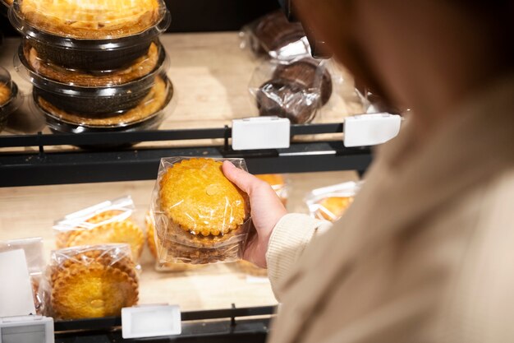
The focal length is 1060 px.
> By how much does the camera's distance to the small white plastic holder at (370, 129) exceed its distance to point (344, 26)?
Estimated 0.57 m.
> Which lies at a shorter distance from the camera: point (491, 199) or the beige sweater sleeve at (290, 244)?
Point (491, 199) is in front.
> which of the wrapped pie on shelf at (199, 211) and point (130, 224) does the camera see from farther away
That would be point (130, 224).
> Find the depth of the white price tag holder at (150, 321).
I'd estimate 1.32 m.
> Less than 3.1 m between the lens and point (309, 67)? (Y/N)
Y
